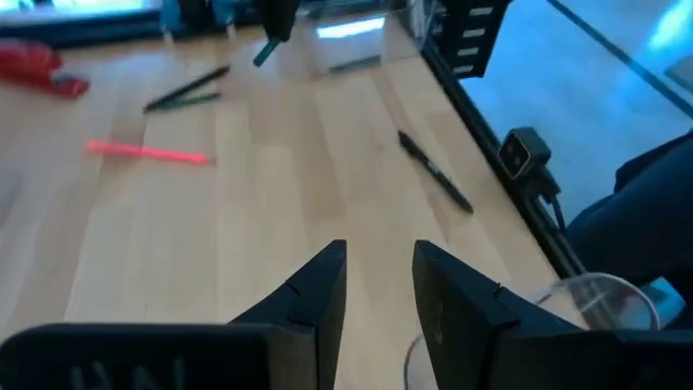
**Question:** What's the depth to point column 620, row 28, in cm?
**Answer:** Point column 620, row 28 sits about 228.0 centimetres away.

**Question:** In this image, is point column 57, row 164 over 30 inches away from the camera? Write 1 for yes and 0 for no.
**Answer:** 0

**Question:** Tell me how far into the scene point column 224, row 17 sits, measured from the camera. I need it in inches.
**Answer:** Depth: 24.2 inches.

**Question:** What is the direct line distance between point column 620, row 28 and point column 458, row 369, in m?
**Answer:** I'd say 3.049 metres.

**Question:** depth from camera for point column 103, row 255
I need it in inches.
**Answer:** Point column 103, row 255 sits about 14.4 inches away.

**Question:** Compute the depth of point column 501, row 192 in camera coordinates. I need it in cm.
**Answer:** The depth is 41.3 centimetres.

